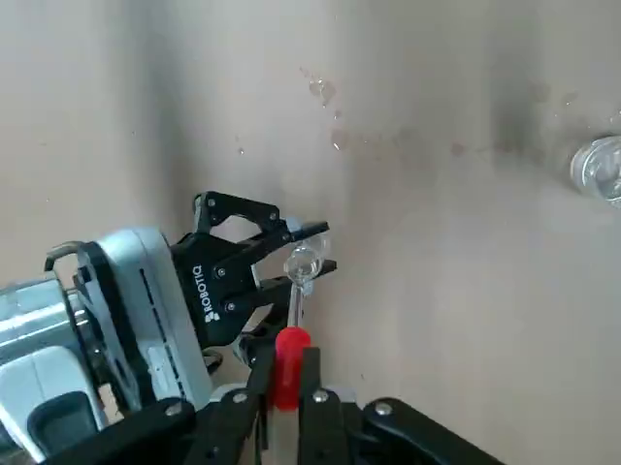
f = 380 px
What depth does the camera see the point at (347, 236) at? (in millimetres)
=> about 447 millimetres
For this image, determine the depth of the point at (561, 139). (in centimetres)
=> about 34.5 centimetres
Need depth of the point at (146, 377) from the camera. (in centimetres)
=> about 13.8 centimetres
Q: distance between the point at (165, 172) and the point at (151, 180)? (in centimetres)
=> about 2.8 centimetres
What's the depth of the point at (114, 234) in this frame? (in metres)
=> about 0.137 metres
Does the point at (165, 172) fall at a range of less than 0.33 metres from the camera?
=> nope
